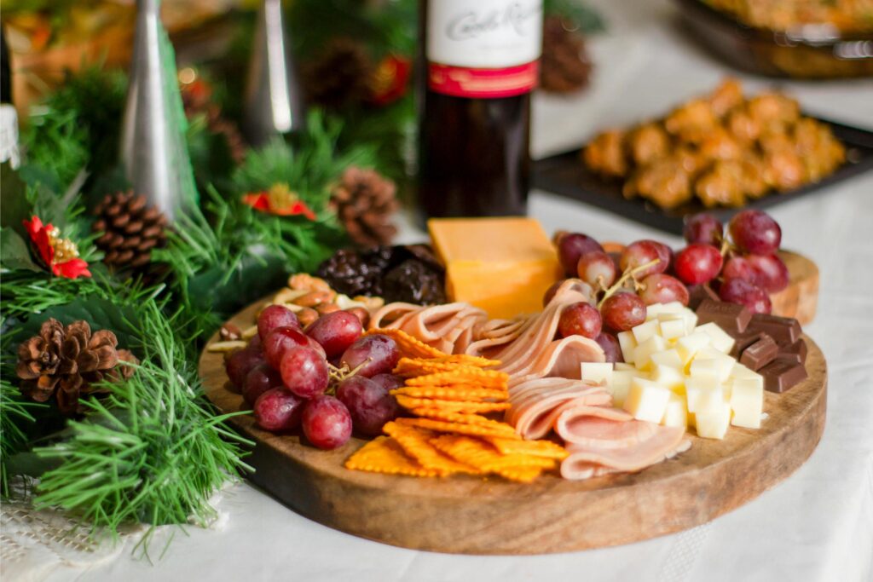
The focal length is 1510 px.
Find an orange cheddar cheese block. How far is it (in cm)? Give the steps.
Location: (496, 262)
Edge pixels: (431, 235), (550, 285)
Size in pixels = √((550 − 431)² + (285 − 235)²) = 129 px
Physical size ≈ 7.5 cm
Distance from the camera = focal length × physical size / size in pixels = 1510 × 7.5 / 129 = 87.8 cm
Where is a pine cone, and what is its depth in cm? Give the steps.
Location: (69, 363)
Edge pixels: (15, 372), (130, 352)
Size in pixels = √((130 − 15)² + (372 − 352)²) = 117 px
Physical size ≈ 5.6 cm
Distance from the camera = focal length × physical size / size in pixels = 1510 × 5.6 / 117 = 72.3 cm
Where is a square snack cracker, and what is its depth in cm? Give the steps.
Location: (485, 453)
Edge pixels: (430, 442), (553, 467)
Size in pixels = √((553 − 430)² + (467 − 442)²) = 126 px
Physical size ≈ 5.8 cm
Distance from the camera = focal length × physical size / size in pixels = 1510 × 5.8 / 126 = 69.5 cm
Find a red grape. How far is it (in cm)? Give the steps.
Location: (367, 404)
Edge pixels: (343, 380), (385, 423)
Size in pixels = √((385 − 343)² + (423 − 380)²) = 60 px
Physical size ≈ 2.8 cm
Distance from the camera = focal length × physical size / size in pixels = 1510 × 2.8 / 60 = 70.5 cm
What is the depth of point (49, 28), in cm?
115.2
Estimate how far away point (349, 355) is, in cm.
75.2
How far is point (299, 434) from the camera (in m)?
0.73
